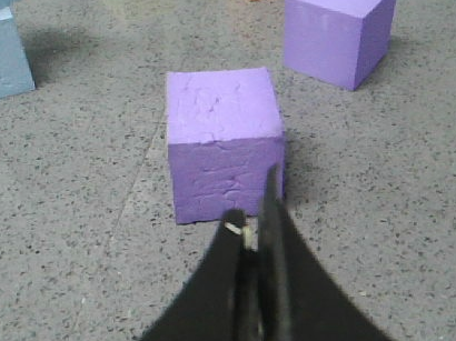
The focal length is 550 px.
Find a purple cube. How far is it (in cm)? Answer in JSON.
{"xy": [339, 12], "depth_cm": 35.9}
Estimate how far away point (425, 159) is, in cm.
33.5
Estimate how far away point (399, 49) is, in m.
0.43
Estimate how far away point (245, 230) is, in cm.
10.4
